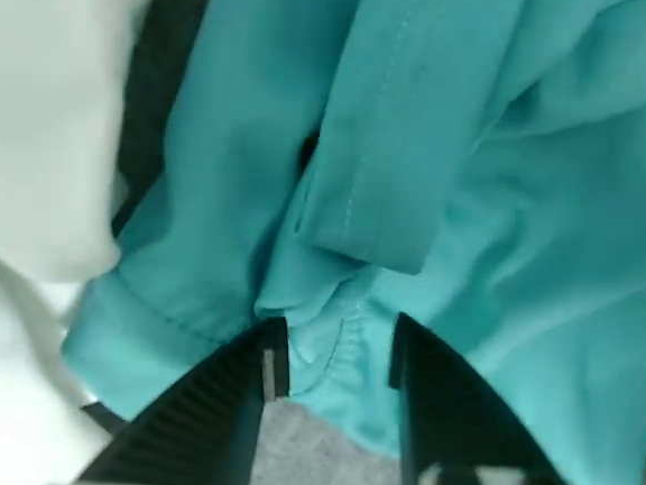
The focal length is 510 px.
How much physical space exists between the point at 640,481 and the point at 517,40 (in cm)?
18.4

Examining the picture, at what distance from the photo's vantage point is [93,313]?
117mm

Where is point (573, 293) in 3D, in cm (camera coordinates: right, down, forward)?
(7.5, 1.5, 15.3)

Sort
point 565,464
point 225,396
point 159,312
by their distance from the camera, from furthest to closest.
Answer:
point 565,464 > point 159,312 > point 225,396

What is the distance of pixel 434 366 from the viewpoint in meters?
0.110

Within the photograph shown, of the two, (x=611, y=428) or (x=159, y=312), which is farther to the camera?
(x=611, y=428)

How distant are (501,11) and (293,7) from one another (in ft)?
0.144

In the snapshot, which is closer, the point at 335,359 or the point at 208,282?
the point at 208,282

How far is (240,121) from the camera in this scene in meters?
0.113

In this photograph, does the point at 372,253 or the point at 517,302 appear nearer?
the point at 372,253

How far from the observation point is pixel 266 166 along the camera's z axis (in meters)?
0.120

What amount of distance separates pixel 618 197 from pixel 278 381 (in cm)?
11.1

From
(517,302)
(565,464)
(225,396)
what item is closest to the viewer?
(225,396)

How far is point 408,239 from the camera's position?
12.4cm

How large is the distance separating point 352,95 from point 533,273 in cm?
8.3

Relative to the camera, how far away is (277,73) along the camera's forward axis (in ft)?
0.366

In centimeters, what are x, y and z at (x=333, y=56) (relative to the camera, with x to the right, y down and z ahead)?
(0.2, -4.2, 11.5)

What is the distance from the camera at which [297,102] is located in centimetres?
11.5

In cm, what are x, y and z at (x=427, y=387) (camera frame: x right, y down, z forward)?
(2.1, 2.9, 10.3)

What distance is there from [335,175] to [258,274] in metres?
0.032

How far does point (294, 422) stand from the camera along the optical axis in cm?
17.9

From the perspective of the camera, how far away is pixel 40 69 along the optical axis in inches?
3.33

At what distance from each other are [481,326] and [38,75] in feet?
0.435
